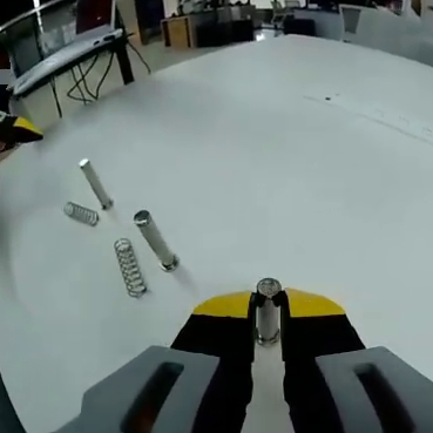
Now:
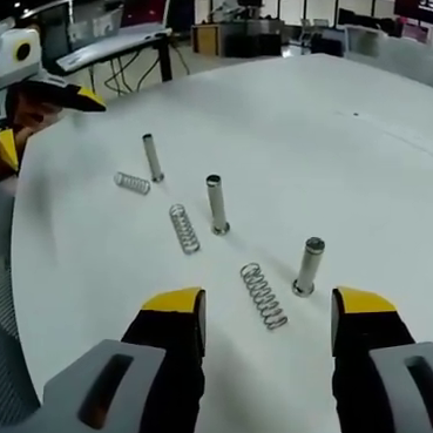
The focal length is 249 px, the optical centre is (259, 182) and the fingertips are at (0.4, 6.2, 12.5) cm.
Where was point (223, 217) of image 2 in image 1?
[168, 252]
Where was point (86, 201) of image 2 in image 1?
[40, 236]
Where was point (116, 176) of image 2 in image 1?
[66, 207]
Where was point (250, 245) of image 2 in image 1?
[201, 280]
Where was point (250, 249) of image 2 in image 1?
[201, 285]
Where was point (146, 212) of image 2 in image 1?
[96, 246]
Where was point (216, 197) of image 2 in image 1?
[152, 235]
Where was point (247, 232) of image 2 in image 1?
[198, 265]
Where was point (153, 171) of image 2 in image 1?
[100, 199]
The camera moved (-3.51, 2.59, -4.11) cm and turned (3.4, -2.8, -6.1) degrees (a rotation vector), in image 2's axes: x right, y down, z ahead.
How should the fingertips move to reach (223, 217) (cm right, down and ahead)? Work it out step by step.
Same point in image 1: (168, 252)
Lens distortion: too large to triangulate
Estimated depth: about 21.5 cm
Right of the camera = (x - centre x) * depth / focal length = (223 - 259) * 21.5 / 249 = -3.1 cm
Down from the camera = (y - centre y) * depth / focal length = (217 - 182) * 21.5 / 249 = 3.0 cm
Offset = (right, down, depth) - fingertips = (-3.1, 3.0, 21.5) - (0.4, 6.2, 12.5) = (-3.5, -3.2, 9.0) cm
If I closed now, would that point be between the fingertips? no
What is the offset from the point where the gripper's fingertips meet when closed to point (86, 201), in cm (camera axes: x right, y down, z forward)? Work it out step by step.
Same point in image 1: (40, 236)
Lens distortion: too large to triangulate
Estimated depth: about 24.9 cm
Right of the camera: about -21.1 cm
Down from the camera: about 2.3 cm
Offset = (right, down, depth) - fingertips = (-21.1, 2.3, 24.9) - (0.4, 6.2, 12.5) = (-21.5, -3.9, 12.4) cm
If I closed now, would that point be between the fingertips? no
